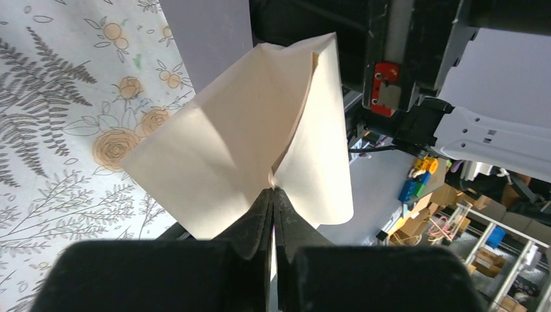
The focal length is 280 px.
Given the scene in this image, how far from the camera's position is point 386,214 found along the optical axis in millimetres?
815

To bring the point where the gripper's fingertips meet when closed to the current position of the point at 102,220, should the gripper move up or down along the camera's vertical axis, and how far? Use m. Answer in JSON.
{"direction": "down", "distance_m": 0.040}

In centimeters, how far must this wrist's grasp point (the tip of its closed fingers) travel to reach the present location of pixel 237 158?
2.7

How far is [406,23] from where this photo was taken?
0.074 m

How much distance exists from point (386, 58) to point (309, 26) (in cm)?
5.0

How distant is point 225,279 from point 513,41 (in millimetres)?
749

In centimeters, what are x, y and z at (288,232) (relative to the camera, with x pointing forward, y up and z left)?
(8.6, -2.3, -0.3)

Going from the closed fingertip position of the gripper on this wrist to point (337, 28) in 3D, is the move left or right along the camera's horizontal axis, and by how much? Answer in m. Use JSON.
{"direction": "right", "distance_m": 0.026}

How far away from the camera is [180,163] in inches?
5.38

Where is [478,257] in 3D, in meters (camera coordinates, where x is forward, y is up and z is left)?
(3.492, -1.239, -2.551)

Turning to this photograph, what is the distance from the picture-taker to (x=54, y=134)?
21.4 centimetres

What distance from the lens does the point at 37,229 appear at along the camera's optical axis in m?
0.233

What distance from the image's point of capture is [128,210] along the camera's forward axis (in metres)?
0.280

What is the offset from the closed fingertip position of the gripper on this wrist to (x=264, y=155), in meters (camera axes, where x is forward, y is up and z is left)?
(0.004, 0.021, 0.005)

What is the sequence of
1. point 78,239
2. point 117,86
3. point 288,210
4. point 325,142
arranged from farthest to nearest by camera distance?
point 78,239 > point 117,86 > point 325,142 > point 288,210

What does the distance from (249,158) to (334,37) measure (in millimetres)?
74

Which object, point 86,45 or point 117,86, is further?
point 117,86

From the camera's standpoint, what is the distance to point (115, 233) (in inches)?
11.01

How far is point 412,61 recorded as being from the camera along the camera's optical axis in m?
0.078

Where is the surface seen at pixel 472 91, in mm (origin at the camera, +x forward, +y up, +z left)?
(672, 165, -476)

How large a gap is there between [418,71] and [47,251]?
1.026 feet

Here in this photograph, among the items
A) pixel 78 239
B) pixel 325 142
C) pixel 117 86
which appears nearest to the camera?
pixel 325 142

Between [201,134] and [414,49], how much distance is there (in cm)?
9.9

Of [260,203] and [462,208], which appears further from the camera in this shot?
[462,208]

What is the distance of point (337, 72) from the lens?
0.122 meters

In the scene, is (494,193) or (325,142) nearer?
(325,142)

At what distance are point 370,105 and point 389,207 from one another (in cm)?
77.9
